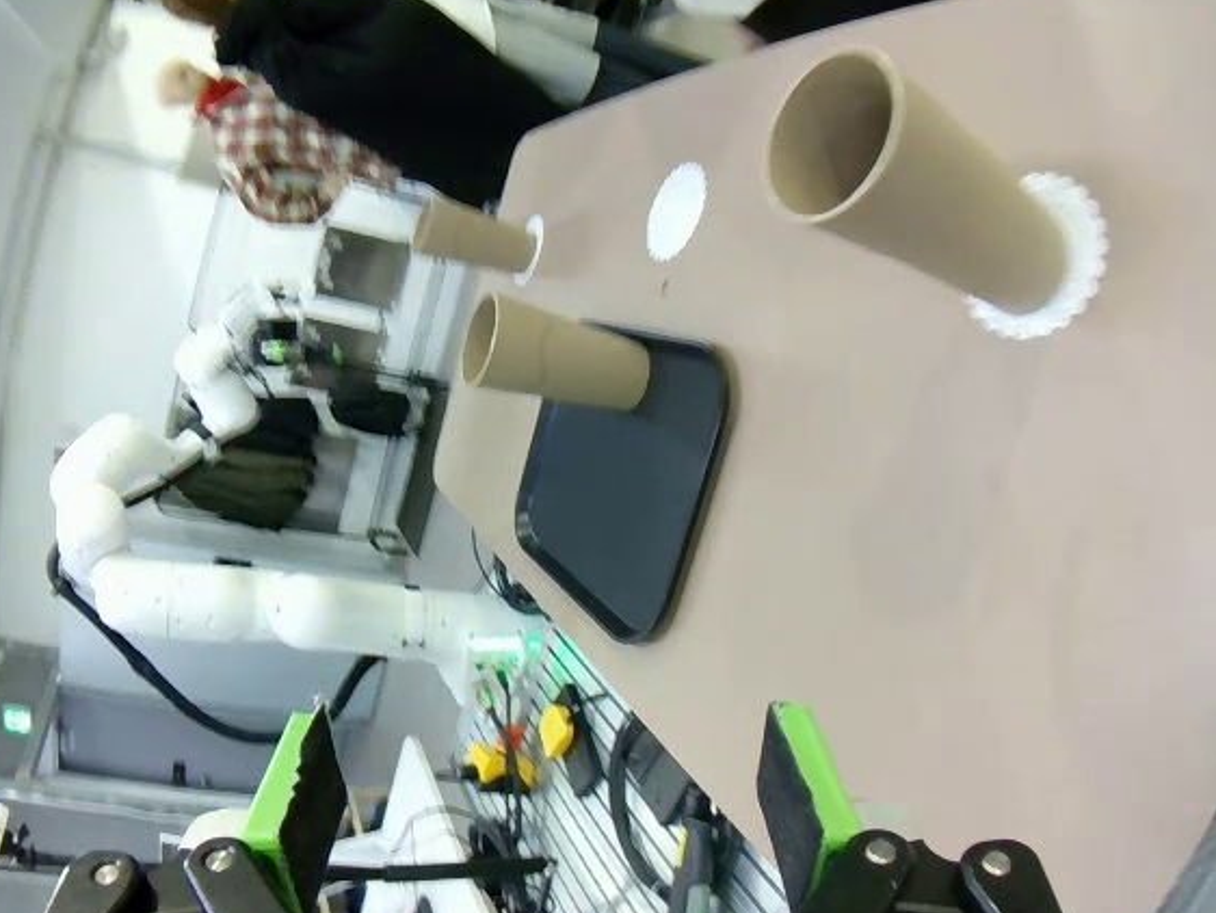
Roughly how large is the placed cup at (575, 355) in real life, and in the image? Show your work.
Real size ~ 16.8 cm
Edge pixels: (467, 336), (648, 368)
Size in pixels = sqrt((648 - 467)**2 + (368 - 336)**2) = 184 px
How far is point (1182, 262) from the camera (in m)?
0.263
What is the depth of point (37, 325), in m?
3.726
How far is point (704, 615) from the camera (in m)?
0.581
